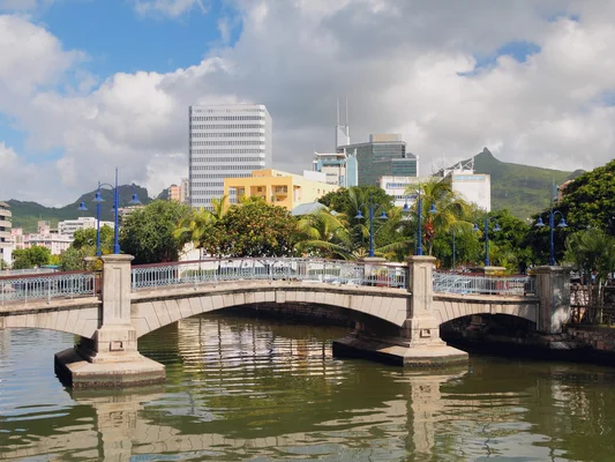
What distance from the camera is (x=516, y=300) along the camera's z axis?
34.4 meters

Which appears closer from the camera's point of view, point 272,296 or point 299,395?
point 299,395

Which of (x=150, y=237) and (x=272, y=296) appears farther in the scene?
(x=150, y=237)

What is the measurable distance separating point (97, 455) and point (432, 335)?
56.5ft

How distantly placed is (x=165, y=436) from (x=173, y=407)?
11.0ft

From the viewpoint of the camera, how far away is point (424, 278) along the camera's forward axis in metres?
31.7

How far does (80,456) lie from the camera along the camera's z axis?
17911 millimetres

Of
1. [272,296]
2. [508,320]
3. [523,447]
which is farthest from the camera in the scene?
[508,320]

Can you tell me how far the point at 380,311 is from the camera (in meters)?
31.1

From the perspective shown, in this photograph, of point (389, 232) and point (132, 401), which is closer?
point (132, 401)

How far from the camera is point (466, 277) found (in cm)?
3457

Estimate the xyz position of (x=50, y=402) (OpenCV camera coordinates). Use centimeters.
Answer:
(-827, 551, 2354)

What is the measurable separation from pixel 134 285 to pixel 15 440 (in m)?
9.17

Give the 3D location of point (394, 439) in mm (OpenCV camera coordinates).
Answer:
(2327, 5600, 19567)

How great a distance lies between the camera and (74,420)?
2127 cm

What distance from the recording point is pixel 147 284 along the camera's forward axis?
2806cm

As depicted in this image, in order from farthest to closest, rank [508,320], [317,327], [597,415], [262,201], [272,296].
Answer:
[262,201] > [317,327] > [508,320] > [272,296] > [597,415]

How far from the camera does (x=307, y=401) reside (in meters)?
24.5

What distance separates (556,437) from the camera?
20.0 metres

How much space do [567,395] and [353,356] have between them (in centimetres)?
1123

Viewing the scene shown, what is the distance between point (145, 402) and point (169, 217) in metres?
47.9

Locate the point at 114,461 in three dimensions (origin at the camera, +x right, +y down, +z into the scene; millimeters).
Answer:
(-4635, 5538, 17587)

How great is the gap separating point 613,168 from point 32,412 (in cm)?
4186
